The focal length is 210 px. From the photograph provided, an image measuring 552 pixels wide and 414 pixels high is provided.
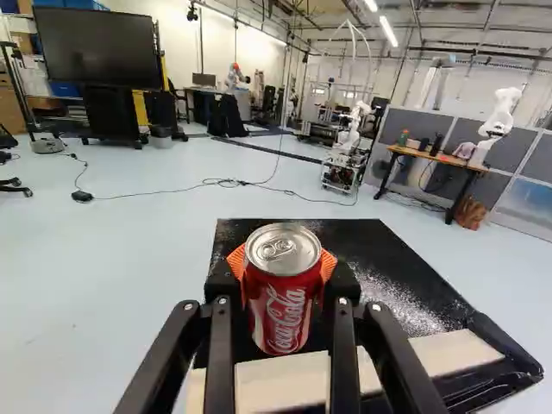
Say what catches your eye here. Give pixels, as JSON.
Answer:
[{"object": "can", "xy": [283, 297]}]

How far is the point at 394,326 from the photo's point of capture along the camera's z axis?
112 millimetres

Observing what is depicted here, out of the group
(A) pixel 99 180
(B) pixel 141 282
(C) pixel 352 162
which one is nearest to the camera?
(B) pixel 141 282

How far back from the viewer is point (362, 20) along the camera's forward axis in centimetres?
624.3

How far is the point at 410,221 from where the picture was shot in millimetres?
2517

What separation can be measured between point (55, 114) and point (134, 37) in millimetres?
2681

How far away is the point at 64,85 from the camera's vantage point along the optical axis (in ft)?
11.336

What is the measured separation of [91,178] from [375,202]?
355.4 centimetres

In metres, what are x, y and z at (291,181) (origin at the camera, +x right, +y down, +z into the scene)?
(0.109, -0.535, 3.136)

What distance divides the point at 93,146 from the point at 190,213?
2.952 m

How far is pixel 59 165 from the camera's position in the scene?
256.7cm

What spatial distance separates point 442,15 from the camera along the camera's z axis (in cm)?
560.1

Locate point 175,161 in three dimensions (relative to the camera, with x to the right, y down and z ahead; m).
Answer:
(-1.708, -0.864, 3.220)

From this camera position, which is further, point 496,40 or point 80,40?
point 496,40

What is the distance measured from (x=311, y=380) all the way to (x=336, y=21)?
907.8 cm

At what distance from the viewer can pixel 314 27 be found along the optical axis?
6547 mm

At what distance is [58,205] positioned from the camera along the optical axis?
1788 mm

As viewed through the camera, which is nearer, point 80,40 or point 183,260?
point 183,260
